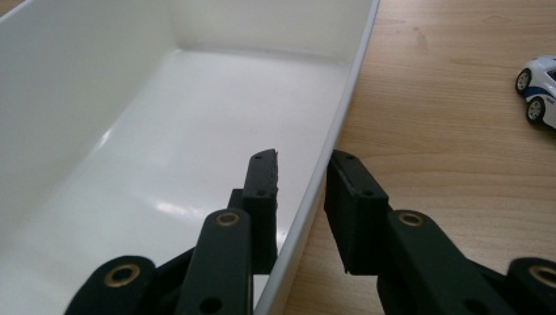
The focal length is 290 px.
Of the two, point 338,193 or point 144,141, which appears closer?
point 338,193

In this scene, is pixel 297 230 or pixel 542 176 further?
pixel 542 176

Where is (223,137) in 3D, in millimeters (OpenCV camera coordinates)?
(-41, -15, 215)

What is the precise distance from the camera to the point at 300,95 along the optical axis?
0.229 metres

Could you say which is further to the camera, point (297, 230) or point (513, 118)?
point (513, 118)

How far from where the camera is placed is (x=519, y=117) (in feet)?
0.615

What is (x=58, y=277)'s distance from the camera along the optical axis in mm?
168

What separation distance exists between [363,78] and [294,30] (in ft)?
0.234

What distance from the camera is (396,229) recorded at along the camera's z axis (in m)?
0.067

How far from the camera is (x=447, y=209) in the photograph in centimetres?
16.0

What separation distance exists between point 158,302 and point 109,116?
0.214m

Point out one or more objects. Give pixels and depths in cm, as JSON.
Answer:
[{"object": "toy car", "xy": [540, 92], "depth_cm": 17.6}, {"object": "bin", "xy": [163, 131], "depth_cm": 22.5}]

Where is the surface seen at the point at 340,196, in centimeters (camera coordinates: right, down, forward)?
(1.9, 1.2, 8.4)

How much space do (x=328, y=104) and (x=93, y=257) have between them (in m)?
0.189

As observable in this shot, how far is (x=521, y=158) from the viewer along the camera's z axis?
171 mm

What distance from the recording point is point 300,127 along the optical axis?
0.693 feet

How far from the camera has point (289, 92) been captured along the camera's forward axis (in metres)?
0.233

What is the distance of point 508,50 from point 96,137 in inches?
13.02
